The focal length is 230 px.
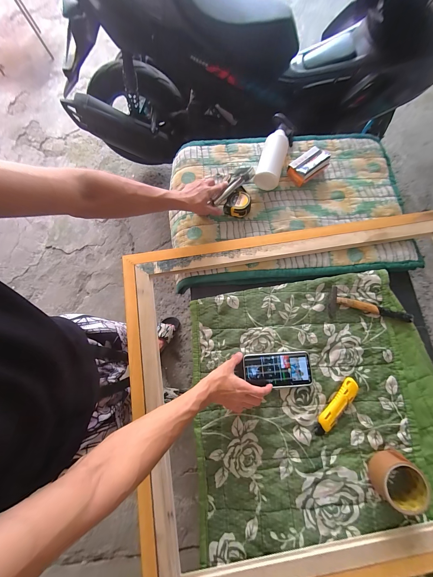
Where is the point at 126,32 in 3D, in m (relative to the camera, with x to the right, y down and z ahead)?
(-0.342, -0.973, 0.858)

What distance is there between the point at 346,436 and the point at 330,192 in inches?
25.00

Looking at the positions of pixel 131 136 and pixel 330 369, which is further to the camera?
pixel 131 136

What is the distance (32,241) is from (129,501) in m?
1.664

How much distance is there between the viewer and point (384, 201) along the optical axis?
65.6 centimetres

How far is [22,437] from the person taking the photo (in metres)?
0.242

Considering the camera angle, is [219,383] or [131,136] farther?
[131,136]

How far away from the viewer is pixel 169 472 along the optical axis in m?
0.493

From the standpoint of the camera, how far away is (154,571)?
1.439 ft

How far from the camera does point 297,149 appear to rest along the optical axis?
2.315 ft

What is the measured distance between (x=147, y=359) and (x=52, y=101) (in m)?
2.483

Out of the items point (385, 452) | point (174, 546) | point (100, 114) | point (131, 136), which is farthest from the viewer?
point (131, 136)

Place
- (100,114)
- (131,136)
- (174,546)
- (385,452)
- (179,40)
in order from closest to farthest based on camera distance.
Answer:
(174,546)
(385,452)
(179,40)
(100,114)
(131,136)

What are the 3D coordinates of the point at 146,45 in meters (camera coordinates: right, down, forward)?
(-0.269, -0.937, 0.869)

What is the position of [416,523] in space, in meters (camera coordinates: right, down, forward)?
(0.409, 0.480, 0.462)

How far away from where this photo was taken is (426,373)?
21.50 inches

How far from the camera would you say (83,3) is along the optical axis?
0.840 m

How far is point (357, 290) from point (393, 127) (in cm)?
192.9

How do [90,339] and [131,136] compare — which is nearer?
[90,339]

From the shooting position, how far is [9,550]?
0.583ft

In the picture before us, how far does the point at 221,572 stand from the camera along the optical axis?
432mm

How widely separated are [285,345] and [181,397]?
0.912ft

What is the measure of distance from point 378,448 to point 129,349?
607 millimetres
